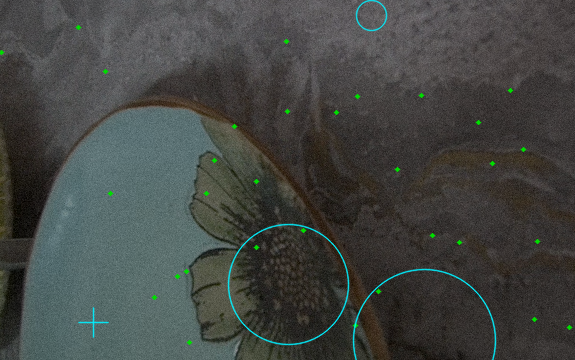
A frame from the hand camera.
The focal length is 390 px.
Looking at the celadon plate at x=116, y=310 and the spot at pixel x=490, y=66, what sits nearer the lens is the spot at pixel x=490, y=66.
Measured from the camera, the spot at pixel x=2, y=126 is 11.4 in away.
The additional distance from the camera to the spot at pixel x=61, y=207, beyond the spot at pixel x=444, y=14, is 3.3 in.
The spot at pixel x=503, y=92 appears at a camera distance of 3.5 in.
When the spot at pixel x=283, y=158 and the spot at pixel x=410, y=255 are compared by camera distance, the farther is the spot at pixel x=283, y=158.
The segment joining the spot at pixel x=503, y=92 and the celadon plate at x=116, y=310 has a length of 6.8 in.
